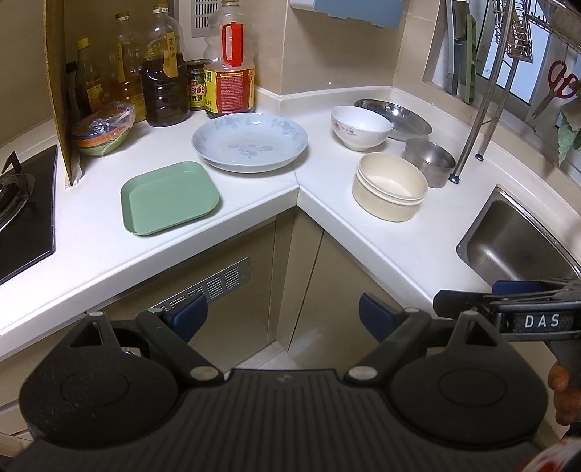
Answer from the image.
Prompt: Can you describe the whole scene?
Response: This is a kitchen with a white L-shaped counter above grey-brown cabinets, seen from above. Dishes and bowls are spread over the counter, with bottles standing at the back, a dark stovetop on the left and a metal sink on the right. A black gripper fills the lower part of the view, and part of a hand shows at the right edge.

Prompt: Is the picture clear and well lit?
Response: Yes, the kitchen is brightly lit and mostly sharp, although the dark gripper parts show little detail.

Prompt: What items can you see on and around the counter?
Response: There are bottles, a green tray, a large pale blue plate, several bowls, metal containers, a packaged food item, a sink and part of a stovetop.

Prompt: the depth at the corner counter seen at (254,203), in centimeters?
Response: 38.4 cm

